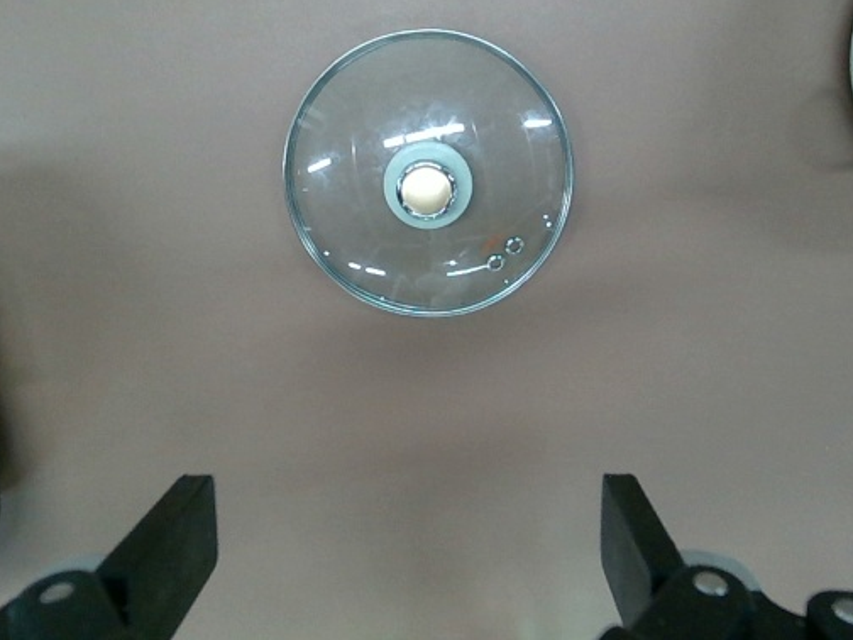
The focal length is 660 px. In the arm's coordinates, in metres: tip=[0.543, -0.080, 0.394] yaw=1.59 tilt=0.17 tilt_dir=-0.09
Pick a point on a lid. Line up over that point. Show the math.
Lid: at (430, 175)
Spot straight below the gripper: (447, 202)
Offset right in the image ~ -0.012 m
Offset up in the image ~ 0.022 m
Image right, in the arm's axes = (cos(yaw), sin(yaw)) = (cos(1.59), sin(1.59)) = (-0.019, 1.000)
Image up, in the arm's axes = (-sin(yaw), cos(yaw)) = (-1.000, -0.019)
Move = offset right * image right + offset up * image up = -0.012 * (-0.019, 1.000) + 0.022 * (-1.000, -0.019) = (-0.022, -0.012) m
New position = tip + move = (0.543, -0.080) + (-0.022, -0.012) = (0.521, -0.092) m
Length of the move = sqrt((-0.022)**2 + (-0.012)**2) = 0.025 m
Lined up to begin with (within 0.02 m)? 0.025 >= 0.02, so no
